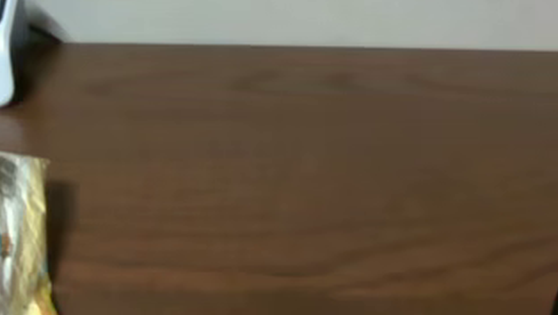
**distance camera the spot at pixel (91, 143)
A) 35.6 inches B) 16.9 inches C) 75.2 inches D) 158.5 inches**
B) 16.9 inches

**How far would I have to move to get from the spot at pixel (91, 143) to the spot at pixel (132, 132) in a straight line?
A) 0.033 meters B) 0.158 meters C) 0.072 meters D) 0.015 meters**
A) 0.033 meters

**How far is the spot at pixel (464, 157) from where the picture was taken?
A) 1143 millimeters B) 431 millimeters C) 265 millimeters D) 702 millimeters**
B) 431 millimeters

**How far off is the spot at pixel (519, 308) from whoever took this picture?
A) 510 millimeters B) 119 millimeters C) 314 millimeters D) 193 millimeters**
C) 314 millimeters

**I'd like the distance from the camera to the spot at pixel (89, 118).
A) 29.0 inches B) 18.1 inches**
B) 18.1 inches

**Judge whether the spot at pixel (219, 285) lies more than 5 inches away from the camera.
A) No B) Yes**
B) Yes

